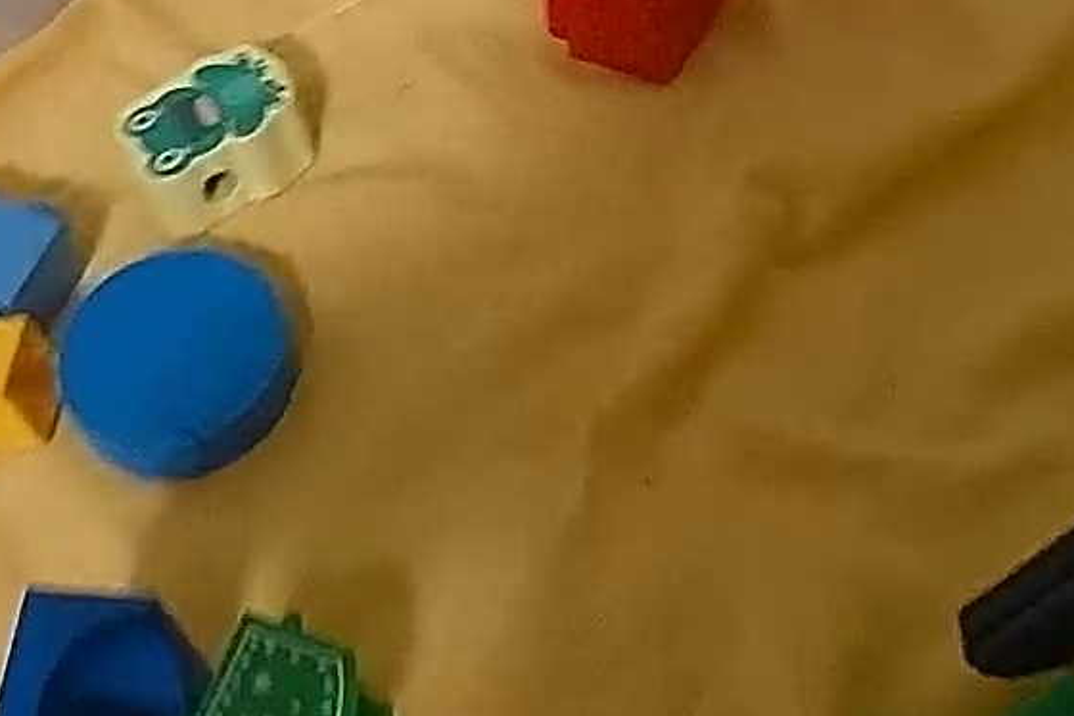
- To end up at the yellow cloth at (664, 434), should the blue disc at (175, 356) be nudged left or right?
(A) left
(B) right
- (B) right
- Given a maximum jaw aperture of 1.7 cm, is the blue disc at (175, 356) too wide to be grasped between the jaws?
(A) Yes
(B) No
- (A) Yes
